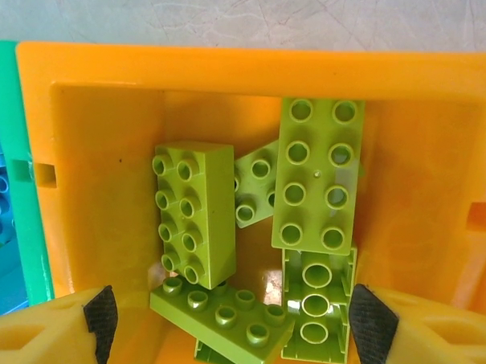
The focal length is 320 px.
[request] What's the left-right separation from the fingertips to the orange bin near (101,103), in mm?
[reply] Around 42 millimeters to the left.
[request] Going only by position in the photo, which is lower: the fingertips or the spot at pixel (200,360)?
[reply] The spot at pixel (200,360) is lower in the photo.
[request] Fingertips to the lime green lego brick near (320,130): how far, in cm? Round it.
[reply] Looks like 7 centimeters.
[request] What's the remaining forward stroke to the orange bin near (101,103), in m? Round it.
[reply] That'd be 0.03 meters.
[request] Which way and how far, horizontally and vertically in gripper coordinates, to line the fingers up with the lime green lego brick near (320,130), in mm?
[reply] It's 34 millimeters to the right and 38 millimeters up in the gripper's frame.
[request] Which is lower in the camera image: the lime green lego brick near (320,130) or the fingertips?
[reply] The fingertips are lower in the camera image.
